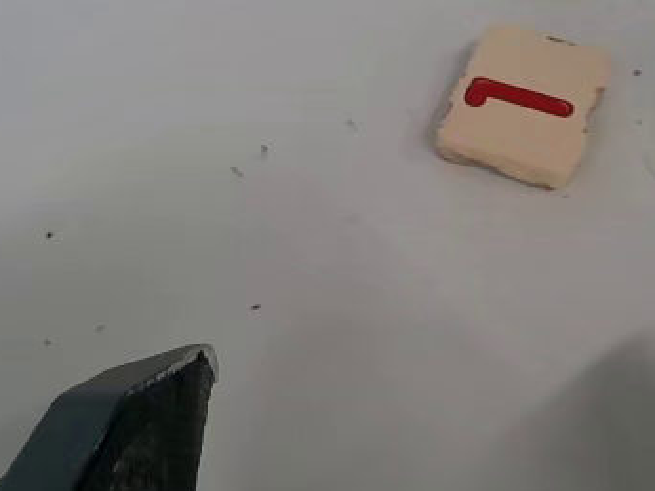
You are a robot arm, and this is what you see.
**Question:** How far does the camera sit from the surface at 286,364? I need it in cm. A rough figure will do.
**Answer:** 12

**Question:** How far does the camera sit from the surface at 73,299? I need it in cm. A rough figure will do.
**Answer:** 13

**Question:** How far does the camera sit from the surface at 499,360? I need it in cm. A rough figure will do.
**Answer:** 12

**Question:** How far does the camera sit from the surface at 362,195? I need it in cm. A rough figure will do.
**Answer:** 14

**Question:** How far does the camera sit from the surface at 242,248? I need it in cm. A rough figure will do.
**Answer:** 13

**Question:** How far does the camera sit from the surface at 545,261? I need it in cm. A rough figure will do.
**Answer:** 13

